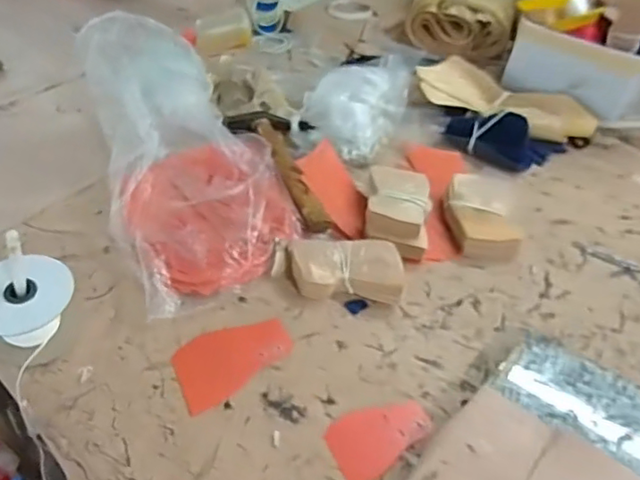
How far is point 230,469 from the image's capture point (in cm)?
44.0

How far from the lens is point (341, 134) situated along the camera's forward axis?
74.2 centimetres

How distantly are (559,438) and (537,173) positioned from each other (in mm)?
387

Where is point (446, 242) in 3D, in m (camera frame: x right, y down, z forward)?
(0.127, 0.001, 0.674)

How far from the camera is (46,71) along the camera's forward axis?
0.868 m

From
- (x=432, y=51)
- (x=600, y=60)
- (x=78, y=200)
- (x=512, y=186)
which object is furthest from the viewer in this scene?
(x=432, y=51)

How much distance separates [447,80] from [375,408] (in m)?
0.516

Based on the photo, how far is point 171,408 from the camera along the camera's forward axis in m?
0.468

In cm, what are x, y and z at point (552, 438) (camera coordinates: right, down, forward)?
(16.1, 14.3, 48.4)

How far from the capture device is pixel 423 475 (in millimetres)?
443

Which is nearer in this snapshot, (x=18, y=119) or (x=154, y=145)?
(x=154, y=145)

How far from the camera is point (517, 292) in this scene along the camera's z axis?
24.67 inches

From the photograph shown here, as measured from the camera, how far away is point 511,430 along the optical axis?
19.04 inches

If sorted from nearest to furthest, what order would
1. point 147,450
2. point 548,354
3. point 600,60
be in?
1. point 147,450
2. point 548,354
3. point 600,60

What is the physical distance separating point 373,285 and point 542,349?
0.146 meters

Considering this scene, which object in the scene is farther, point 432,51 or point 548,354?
point 432,51

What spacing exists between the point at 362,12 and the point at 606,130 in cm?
44.3

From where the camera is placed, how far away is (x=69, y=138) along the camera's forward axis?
29.06 inches

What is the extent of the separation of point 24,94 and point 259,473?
0.681 meters

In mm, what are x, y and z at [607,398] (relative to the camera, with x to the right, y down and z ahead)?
(214, 121, 525)

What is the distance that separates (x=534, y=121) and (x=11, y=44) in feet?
2.785

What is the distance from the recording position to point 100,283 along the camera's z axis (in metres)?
0.554

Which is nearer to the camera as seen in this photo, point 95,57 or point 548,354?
point 548,354
